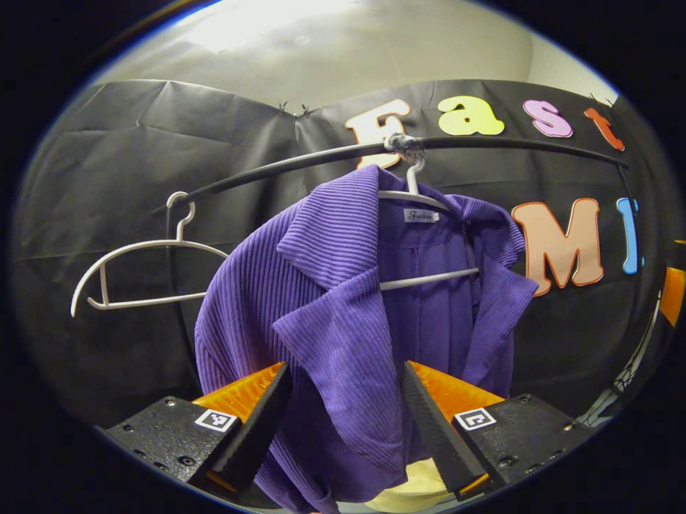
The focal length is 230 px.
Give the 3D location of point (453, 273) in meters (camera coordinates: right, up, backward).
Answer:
(0.117, -0.020, -0.222)

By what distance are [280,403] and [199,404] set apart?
4.8 cm

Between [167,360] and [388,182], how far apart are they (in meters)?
0.575

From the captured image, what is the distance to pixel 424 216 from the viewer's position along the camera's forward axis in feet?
0.720

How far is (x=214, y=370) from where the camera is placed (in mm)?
107

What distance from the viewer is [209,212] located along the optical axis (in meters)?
0.506

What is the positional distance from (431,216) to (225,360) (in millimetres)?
234

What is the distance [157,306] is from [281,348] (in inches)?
17.43

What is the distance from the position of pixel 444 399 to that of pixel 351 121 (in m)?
0.989

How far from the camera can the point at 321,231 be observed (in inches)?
5.48

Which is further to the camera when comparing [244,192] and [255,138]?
[255,138]

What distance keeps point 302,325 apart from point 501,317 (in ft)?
0.658

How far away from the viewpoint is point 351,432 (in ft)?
0.311

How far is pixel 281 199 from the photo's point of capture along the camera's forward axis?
73.0 cm

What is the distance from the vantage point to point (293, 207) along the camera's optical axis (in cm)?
15.2

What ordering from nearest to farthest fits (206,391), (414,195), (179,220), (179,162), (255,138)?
(206,391), (414,195), (179,220), (179,162), (255,138)

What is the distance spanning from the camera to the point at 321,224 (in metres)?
0.142

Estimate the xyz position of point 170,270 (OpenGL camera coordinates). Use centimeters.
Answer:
(-27.0, -2.3, -28.3)

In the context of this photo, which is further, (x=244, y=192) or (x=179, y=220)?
(x=244, y=192)

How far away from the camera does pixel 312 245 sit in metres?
0.132

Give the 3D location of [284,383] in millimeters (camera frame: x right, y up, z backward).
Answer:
(-34, -83, -111)

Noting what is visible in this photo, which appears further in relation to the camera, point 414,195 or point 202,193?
point 202,193

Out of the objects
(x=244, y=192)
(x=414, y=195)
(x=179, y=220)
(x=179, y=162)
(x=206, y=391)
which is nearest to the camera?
(x=206, y=391)
